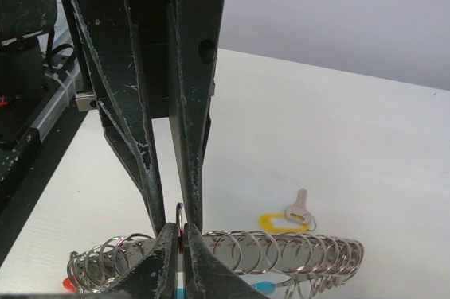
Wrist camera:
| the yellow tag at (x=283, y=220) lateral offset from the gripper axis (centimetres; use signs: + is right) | +9.9 |
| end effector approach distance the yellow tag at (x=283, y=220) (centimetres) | 10.6 |
